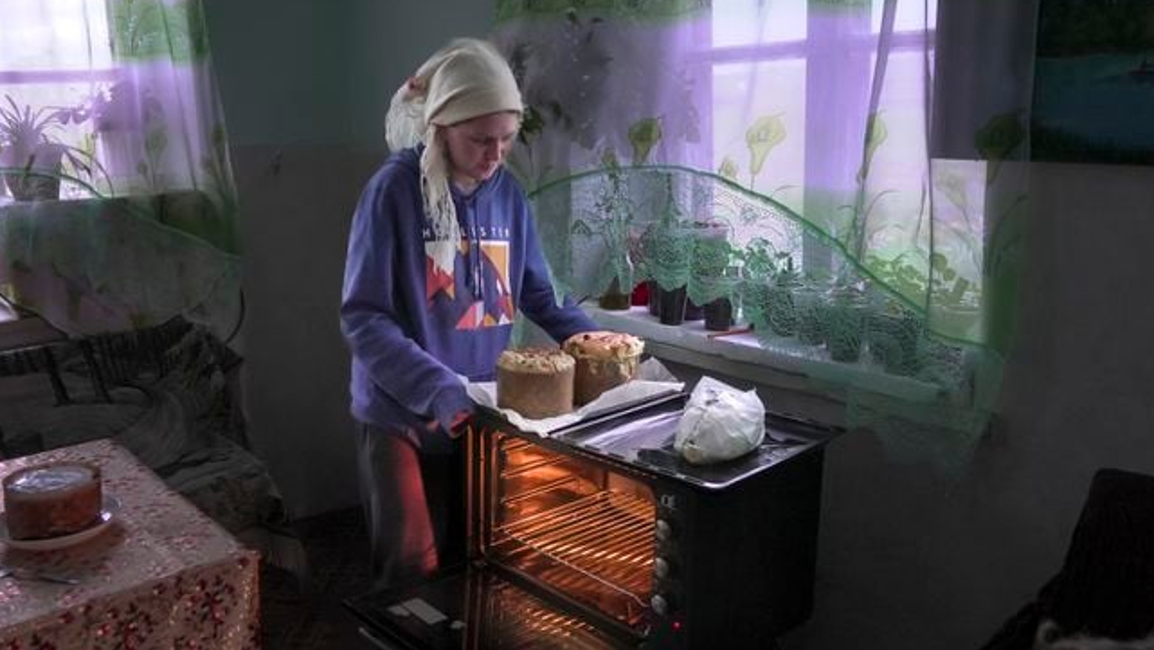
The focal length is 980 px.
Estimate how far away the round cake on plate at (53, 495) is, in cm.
165.6
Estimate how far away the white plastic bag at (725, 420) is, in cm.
181.5
